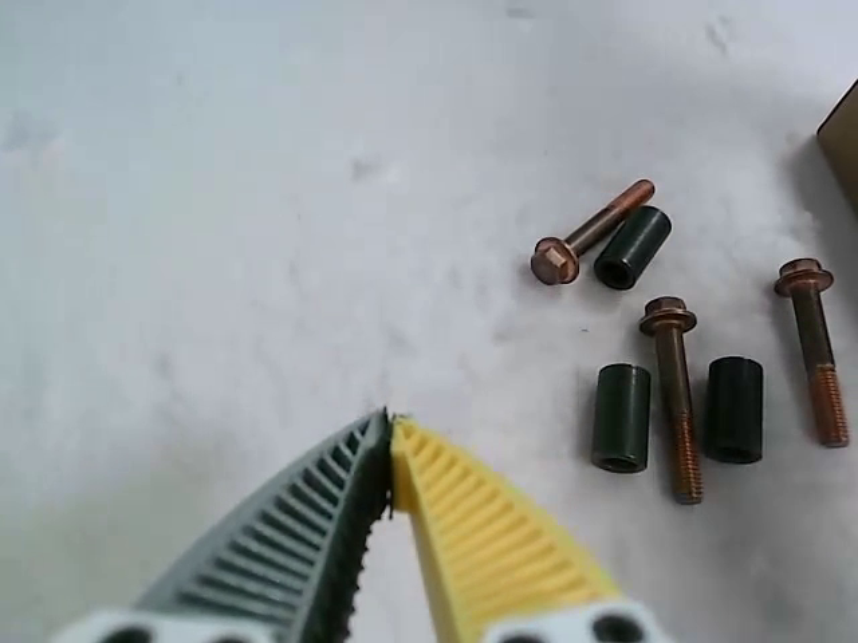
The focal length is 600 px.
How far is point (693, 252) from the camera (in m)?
0.26
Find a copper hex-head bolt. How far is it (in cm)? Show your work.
Position in the image: (802, 280)
Endpoints: (801, 258), (819, 440)
Span in the image = √((819 − 801)² + (440 − 258)²) = 183 px
True span ≈ 7.2 cm
Distance = focal length × true span / span in the image = 600 × 7.2 / 183 = 23.6 cm
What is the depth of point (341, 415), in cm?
21.2
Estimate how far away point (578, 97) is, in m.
0.30
